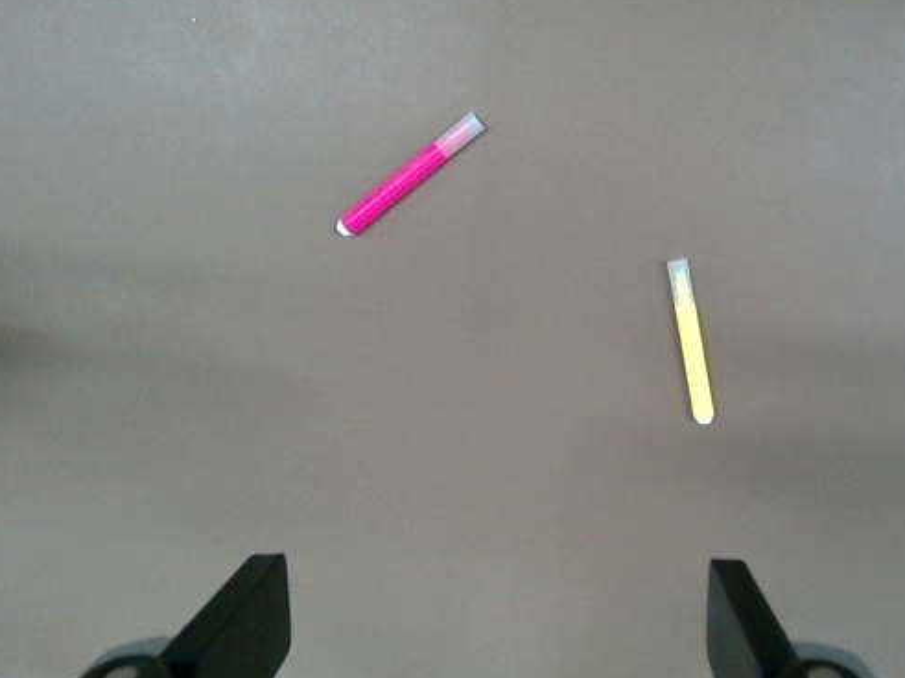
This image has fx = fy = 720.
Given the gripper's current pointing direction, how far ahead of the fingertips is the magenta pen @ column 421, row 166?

Looking down the gripper's axis, the fingertips are behind the magenta pen @ column 421, row 166 by 378 mm.

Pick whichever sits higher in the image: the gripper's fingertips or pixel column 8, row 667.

In the image, the gripper's fingertips appear higher than pixel column 8, row 667.

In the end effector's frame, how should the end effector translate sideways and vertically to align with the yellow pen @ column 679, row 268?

The alignment correction needed for the yellow pen @ column 679, row 268 in the tool frame is 110 mm right and 52 mm up.

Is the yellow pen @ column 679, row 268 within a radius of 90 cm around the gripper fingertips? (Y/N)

Y.

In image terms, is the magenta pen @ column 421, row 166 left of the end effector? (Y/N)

Y.

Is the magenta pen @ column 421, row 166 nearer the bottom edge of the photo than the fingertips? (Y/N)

N.

